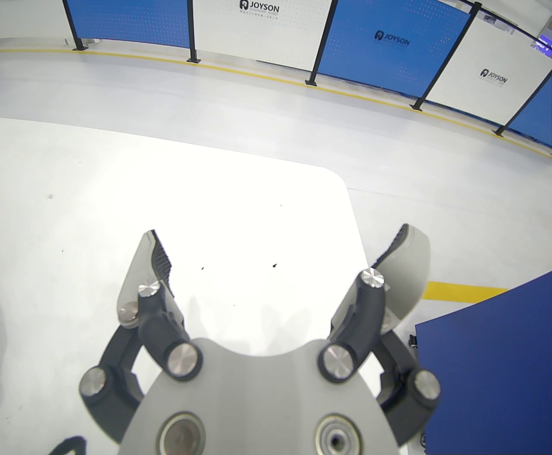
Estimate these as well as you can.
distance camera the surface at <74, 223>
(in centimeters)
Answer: Around 27.1 centimeters.
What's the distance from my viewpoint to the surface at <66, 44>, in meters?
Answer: Around 2.168 meters.
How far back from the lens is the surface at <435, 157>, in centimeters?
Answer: Around 188.0 centimeters.
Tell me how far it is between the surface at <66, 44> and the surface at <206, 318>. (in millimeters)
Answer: Around 3701 millimeters.
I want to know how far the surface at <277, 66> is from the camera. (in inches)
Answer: Around 95.2 inches.
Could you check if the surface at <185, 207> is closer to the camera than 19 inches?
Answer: Yes.
